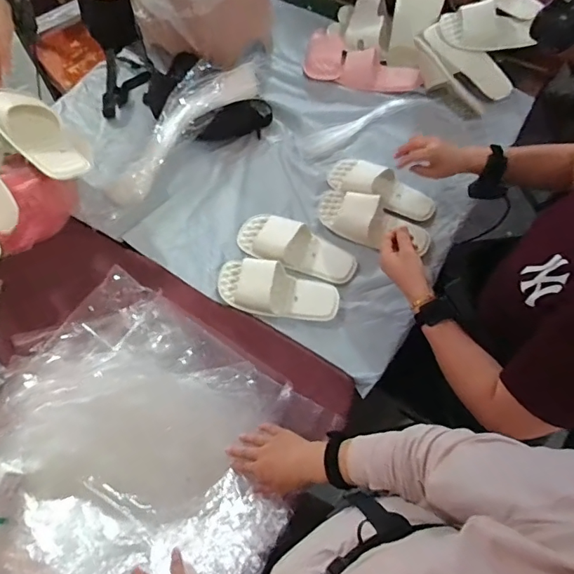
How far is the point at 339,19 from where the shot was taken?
114.0 cm

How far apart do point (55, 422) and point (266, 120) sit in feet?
2.390

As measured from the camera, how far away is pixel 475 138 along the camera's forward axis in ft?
3.285

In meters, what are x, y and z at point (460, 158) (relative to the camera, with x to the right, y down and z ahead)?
(0.325, -0.241, 0.857)

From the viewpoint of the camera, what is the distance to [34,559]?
0.608m

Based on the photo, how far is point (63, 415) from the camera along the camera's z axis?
69.9 centimetres

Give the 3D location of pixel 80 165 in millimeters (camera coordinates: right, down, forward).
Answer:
(-366, -215, 812)

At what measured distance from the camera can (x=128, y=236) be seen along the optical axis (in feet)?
2.958

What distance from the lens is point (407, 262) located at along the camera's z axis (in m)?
0.747

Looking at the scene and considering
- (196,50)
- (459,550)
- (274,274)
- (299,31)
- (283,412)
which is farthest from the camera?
(299,31)

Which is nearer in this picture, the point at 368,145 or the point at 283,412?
the point at 283,412

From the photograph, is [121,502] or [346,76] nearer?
[121,502]

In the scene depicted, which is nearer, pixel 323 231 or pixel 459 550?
pixel 459 550

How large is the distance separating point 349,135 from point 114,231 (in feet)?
1.761

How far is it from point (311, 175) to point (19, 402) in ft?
2.236

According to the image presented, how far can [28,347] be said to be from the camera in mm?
757

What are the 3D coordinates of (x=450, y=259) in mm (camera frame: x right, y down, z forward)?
(310, -51, 871)

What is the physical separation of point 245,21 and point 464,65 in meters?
0.501

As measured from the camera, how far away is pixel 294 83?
1.081 meters

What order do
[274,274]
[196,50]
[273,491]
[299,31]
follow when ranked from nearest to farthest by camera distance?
[273,491]
[274,274]
[196,50]
[299,31]

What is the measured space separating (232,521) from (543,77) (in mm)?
1127

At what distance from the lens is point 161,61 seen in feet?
3.453

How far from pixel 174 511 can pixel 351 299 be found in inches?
17.64
